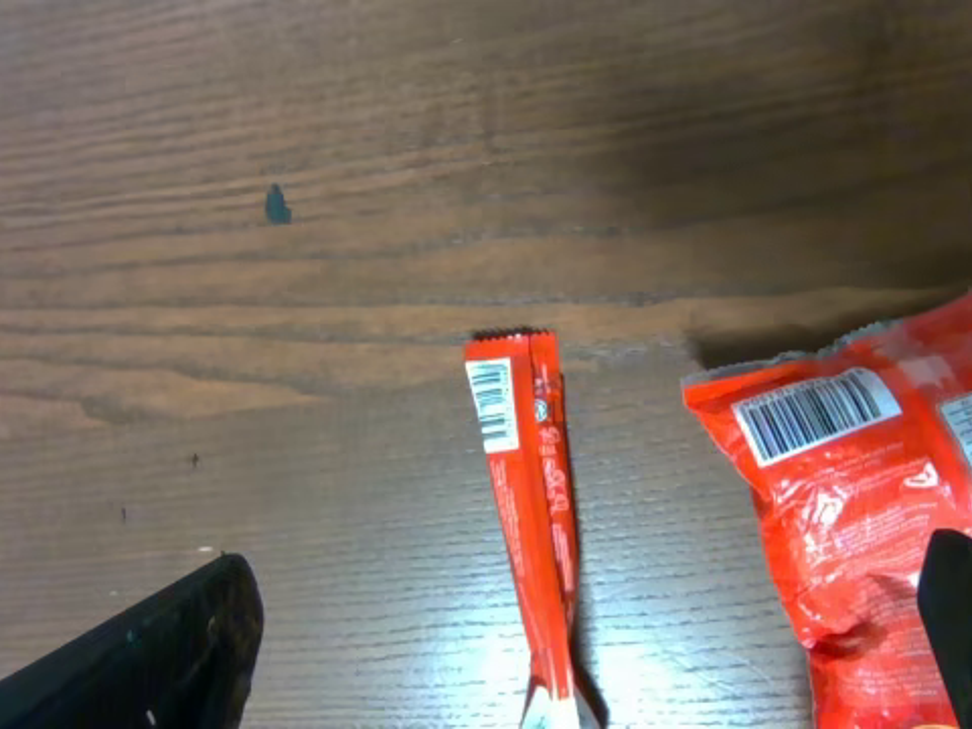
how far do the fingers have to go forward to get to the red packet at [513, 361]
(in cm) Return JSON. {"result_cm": 14.2}
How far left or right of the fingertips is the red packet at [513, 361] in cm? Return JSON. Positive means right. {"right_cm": -2.2}
